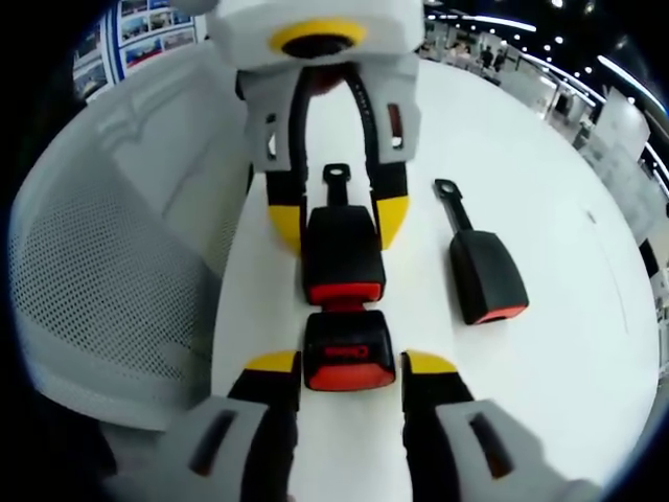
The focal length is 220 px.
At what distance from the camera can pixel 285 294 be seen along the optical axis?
155 millimetres

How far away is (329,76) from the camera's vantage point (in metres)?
0.10

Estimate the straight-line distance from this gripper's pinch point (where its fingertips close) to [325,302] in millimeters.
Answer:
38

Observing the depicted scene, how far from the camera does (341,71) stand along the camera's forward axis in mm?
96

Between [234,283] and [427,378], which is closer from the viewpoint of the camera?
[427,378]

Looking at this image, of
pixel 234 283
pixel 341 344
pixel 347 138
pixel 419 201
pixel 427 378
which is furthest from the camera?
pixel 347 138

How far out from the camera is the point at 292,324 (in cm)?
14.4

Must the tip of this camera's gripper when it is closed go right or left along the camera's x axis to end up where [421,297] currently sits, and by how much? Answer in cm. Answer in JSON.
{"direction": "right", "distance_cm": 5.5}

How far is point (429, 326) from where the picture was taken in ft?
0.47

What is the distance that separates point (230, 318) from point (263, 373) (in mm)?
82

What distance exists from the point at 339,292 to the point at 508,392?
0.16 metres

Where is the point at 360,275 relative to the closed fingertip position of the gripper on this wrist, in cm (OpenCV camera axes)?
(0.7, -5.0, 0.4)

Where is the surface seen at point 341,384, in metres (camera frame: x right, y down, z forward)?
(0.000, 0.067, 0.102)

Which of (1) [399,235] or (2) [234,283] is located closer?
(2) [234,283]

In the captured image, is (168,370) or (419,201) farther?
(419,201)

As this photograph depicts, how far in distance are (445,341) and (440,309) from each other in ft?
0.08

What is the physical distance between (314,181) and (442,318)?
175 mm

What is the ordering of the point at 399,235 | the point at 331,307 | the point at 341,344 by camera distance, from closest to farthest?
the point at 341,344 → the point at 331,307 → the point at 399,235

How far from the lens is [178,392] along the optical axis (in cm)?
11.0

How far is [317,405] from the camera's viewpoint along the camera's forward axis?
0.12m

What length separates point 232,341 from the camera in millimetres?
135

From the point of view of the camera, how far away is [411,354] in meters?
0.10

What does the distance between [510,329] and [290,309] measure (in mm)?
178

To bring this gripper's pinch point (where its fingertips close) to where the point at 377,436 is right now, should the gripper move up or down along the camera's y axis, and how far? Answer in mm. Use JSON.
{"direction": "down", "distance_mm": 52}

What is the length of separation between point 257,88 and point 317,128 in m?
0.23

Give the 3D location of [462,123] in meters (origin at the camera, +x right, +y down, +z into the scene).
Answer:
(0.239, -0.261, 0.333)

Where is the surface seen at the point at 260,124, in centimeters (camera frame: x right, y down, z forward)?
(-4.4, -7.2, 10.0)
